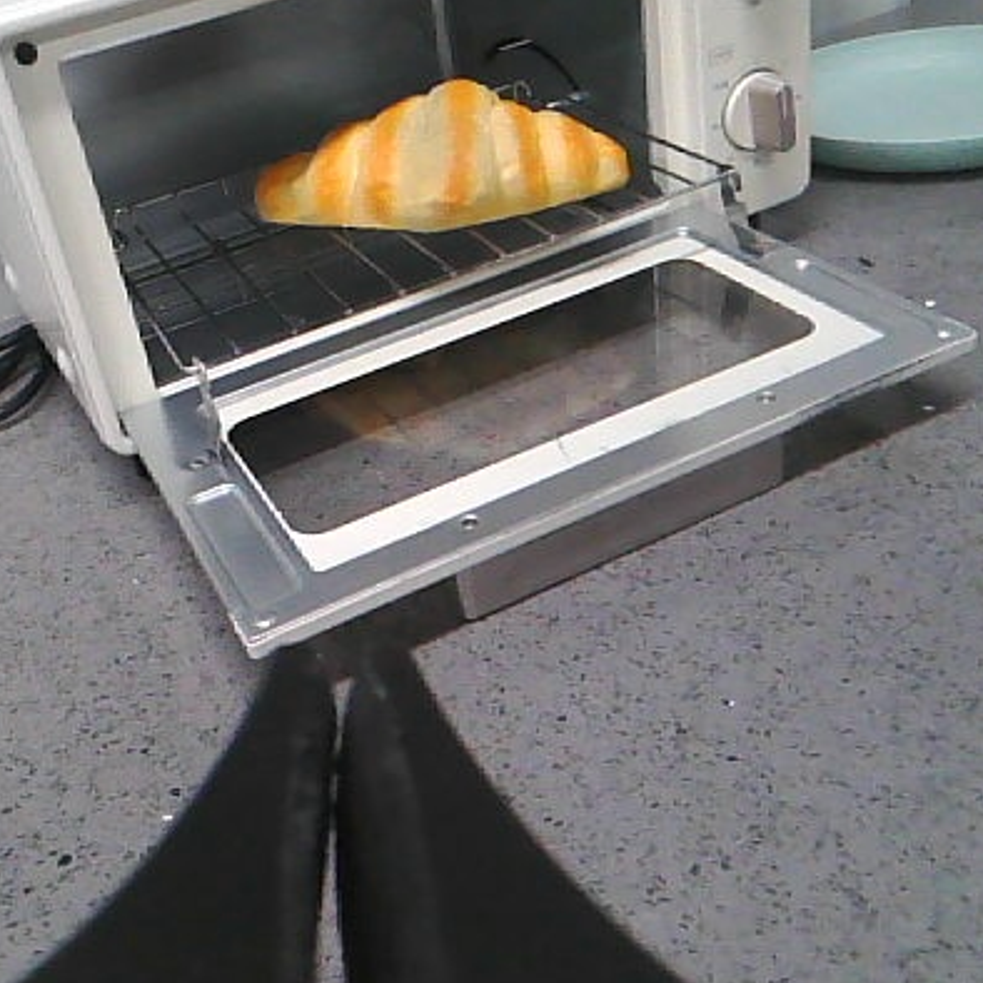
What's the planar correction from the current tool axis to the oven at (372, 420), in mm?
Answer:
It's 21mm right and 129mm down in the gripper's frame.
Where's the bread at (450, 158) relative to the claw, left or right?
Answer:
right
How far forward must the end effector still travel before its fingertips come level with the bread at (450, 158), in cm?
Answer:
About 38.7cm, forward only.
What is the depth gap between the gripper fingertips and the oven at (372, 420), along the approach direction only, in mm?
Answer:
397mm in the pointing direction.
